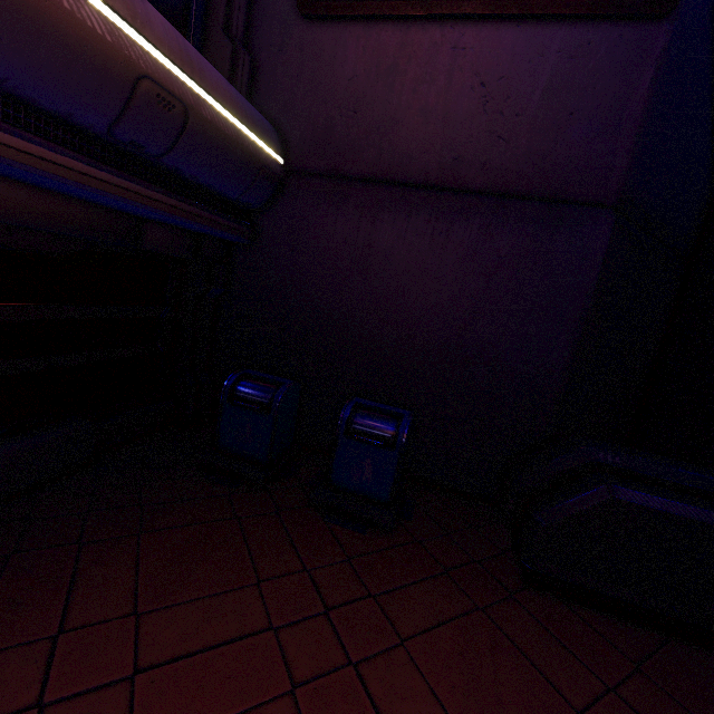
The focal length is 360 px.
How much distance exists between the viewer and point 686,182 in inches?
202

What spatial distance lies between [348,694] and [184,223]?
466 centimetres

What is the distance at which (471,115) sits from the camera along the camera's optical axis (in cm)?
450

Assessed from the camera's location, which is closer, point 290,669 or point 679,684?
point 290,669

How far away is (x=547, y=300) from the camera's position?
179 inches

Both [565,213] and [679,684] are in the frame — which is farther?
[565,213]

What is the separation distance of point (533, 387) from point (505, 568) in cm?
219

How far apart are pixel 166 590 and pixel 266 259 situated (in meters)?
4.29

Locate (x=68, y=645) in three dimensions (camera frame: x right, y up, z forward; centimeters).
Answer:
(-186, -186, 230)

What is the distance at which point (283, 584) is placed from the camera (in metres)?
3.07

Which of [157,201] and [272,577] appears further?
[157,201]

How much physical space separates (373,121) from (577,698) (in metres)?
6.23

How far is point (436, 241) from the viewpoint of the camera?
4.80 m

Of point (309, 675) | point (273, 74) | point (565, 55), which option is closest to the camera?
point (309, 675)

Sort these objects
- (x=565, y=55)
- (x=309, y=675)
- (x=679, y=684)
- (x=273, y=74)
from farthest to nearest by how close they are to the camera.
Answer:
(x=273, y=74)
(x=565, y=55)
(x=679, y=684)
(x=309, y=675)

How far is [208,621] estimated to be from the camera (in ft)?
8.61

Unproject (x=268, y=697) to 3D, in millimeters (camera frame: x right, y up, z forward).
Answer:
(-552, -2122, 2223)

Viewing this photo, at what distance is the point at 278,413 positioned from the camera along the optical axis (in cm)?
454

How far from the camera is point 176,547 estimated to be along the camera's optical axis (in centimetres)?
325

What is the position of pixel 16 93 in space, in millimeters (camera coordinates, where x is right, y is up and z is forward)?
(-2344, 1814, 2455)

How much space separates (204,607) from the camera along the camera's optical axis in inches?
107

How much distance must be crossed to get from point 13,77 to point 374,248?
3683 millimetres

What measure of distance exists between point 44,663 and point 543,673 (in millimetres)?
3418
